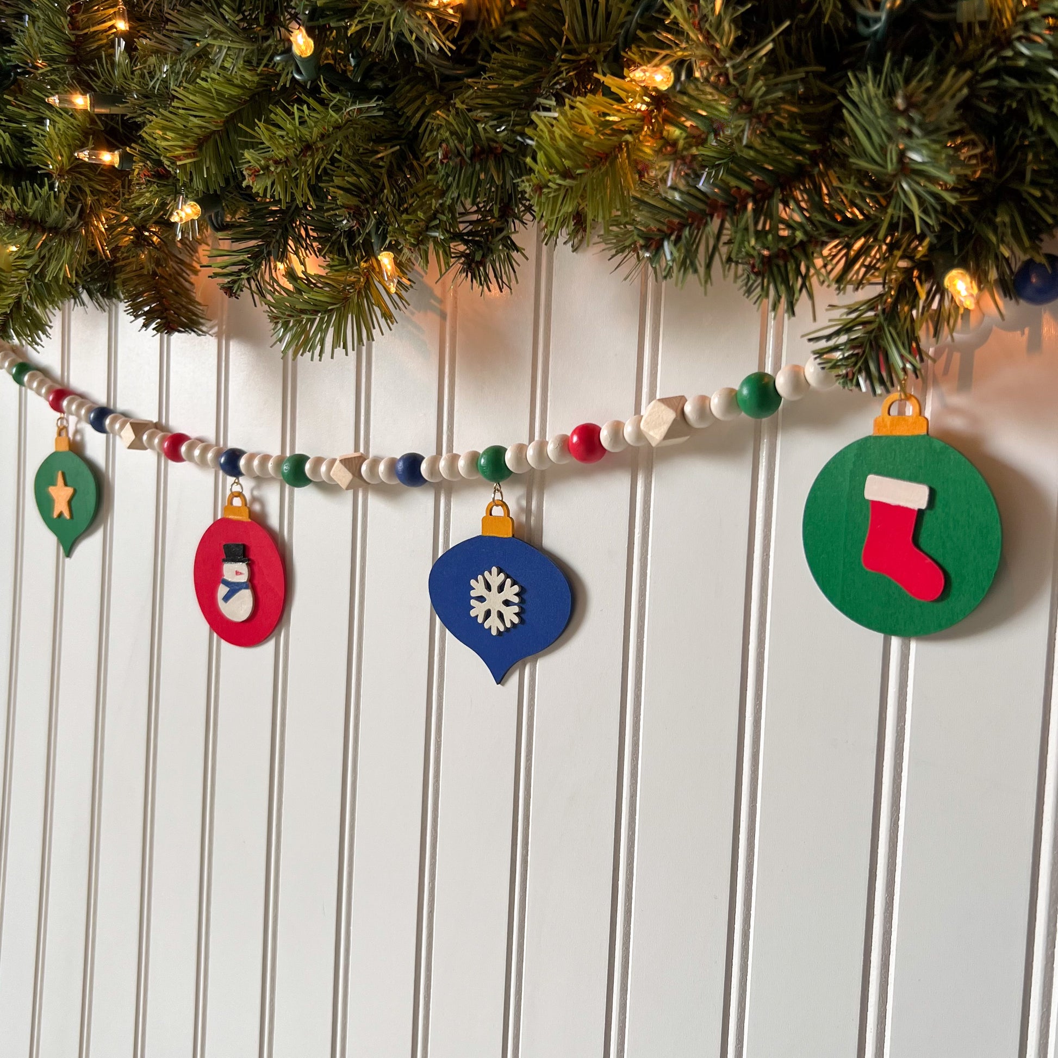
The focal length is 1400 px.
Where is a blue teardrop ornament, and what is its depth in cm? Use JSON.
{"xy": [499, 596], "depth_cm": 83.4}
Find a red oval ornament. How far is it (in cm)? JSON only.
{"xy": [244, 578], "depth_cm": 95.3}
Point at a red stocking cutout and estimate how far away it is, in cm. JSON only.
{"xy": [900, 536], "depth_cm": 71.6}
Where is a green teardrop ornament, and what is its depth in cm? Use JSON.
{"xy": [66, 494], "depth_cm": 105.8}
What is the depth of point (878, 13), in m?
0.619
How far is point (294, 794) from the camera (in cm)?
94.1
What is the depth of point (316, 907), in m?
0.931
